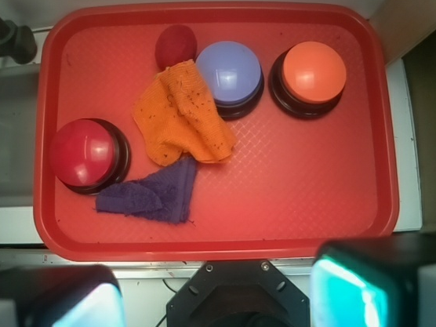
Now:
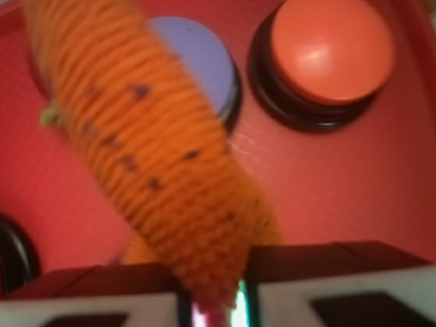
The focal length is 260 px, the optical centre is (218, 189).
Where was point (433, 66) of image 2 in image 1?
[378, 96]
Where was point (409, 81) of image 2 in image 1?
[364, 103]
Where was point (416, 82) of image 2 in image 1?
[368, 104]
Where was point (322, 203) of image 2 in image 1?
[297, 159]
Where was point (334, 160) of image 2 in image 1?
[309, 137]
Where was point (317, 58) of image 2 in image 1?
[307, 78]
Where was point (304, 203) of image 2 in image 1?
[287, 157]
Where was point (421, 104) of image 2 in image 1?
[368, 118]
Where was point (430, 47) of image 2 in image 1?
[379, 85]
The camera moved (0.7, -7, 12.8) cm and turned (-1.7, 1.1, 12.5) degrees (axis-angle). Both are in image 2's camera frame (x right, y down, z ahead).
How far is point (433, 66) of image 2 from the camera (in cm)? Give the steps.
In image 1: (378, 96)
Lens distortion: too large to triangulate
Depth by eye ~ 15.7 cm
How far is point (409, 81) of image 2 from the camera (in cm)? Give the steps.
In image 1: (364, 103)
Lens distortion: too large to triangulate
Depth by eye ~ 17.1 cm
